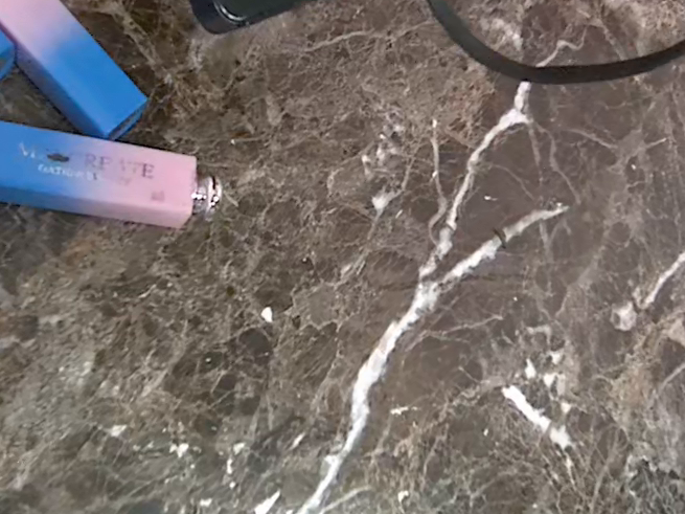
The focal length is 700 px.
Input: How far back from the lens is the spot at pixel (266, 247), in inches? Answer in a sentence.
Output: From the lens, the spot at pixel (266, 247) is about 10.3 inches away.
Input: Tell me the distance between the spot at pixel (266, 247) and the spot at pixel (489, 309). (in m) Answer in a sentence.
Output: The straight-line distance between the spot at pixel (266, 247) and the spot at pixel (489, 309) is 0.102 meters.
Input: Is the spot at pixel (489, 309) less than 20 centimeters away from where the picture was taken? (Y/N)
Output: N
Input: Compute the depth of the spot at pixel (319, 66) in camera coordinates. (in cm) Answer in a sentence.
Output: The spot at pixel (319, 66) is at a depth of 28.6 centimeters.
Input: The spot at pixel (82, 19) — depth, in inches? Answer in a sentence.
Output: In this image, the depth of the spot at pixel (82, 19) is roughly 9.7 inches.
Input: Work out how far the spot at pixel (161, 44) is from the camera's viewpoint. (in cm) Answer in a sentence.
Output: The spot at pixel (161, 44) has a depth from the camera of 25.8 centimeters.
